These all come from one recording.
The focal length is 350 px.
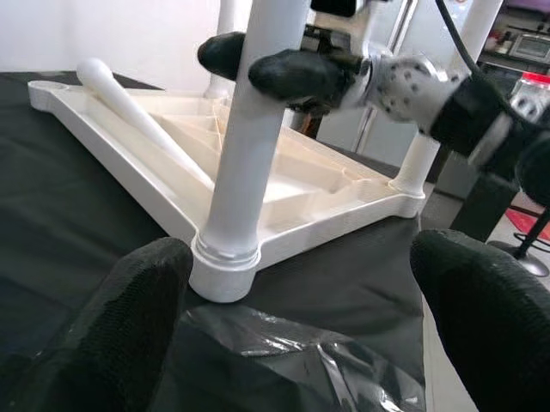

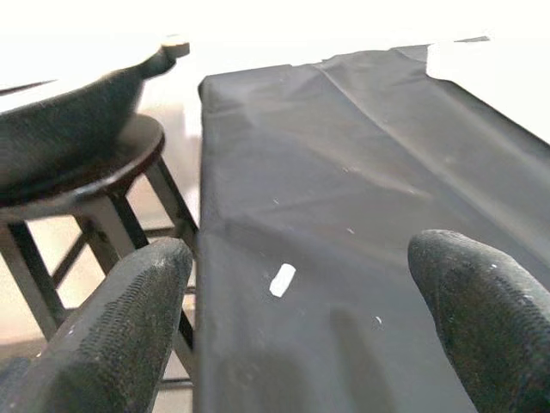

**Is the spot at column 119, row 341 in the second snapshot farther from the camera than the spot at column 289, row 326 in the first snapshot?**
No

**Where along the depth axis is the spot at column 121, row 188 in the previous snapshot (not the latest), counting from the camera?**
Approx. 0.397 meters

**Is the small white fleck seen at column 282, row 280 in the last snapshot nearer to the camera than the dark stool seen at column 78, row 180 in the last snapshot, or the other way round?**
The small white fleck

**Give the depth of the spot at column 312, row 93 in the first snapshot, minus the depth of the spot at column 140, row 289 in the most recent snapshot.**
0.149 meters

